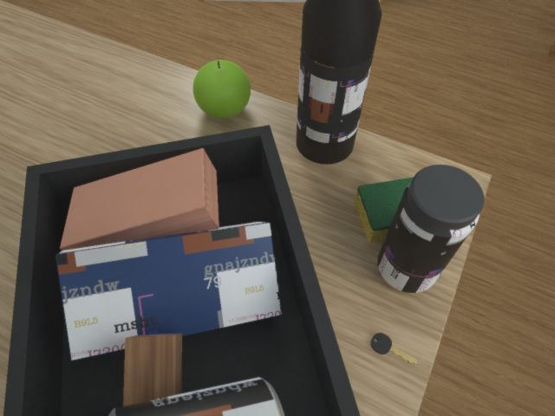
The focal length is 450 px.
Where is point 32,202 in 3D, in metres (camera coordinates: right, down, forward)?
(-0.242, -0.006, 0.441)

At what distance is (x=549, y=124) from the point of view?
5.334 feet

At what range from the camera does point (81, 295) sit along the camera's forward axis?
1.207 feet

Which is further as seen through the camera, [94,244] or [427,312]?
[427,312]

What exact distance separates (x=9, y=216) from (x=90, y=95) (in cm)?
20.9

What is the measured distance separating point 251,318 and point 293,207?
4.45 inches

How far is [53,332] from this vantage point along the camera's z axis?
1.373ft

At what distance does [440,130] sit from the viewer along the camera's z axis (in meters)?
1.609

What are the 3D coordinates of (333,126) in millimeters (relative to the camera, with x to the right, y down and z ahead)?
(64, -92, 508)

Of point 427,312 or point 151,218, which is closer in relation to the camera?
point 151,218

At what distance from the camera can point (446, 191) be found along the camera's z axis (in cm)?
36.7

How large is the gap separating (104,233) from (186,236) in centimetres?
8.0

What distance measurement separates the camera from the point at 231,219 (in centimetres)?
51.5

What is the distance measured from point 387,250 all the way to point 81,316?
0.283 meters

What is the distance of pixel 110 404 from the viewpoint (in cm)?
40.5

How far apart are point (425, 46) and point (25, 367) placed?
1.906 meters

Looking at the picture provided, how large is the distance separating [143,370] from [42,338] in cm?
11.8

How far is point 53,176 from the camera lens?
1.535 feet

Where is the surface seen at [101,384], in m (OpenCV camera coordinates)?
(-0.164, 0.164, 0.415)

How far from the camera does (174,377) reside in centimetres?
34.1
